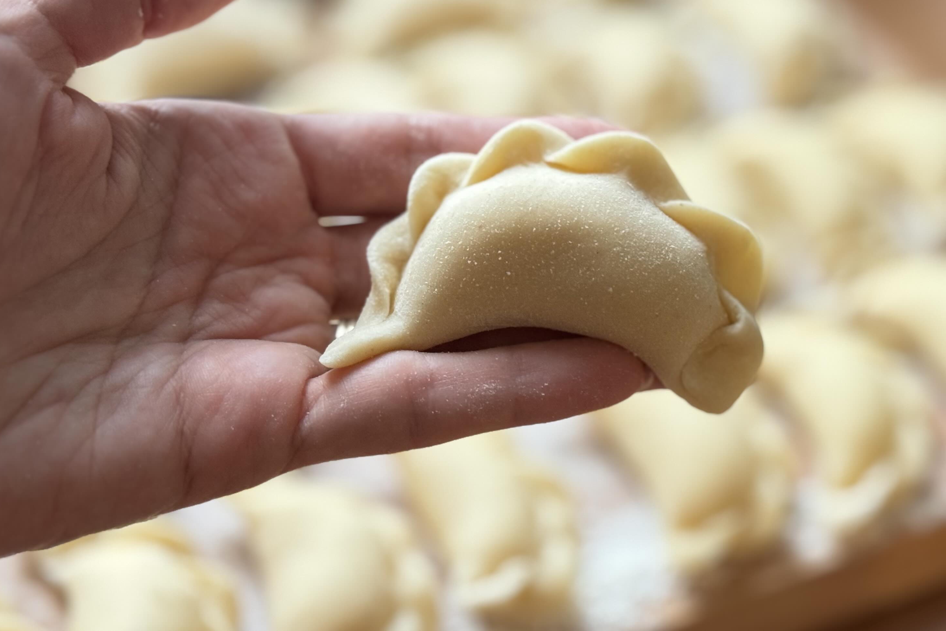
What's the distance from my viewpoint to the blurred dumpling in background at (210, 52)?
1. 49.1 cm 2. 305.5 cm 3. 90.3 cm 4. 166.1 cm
1
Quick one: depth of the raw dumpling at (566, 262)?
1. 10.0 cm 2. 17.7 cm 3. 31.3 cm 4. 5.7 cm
3
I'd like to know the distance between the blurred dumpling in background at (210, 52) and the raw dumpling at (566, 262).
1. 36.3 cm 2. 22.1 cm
2
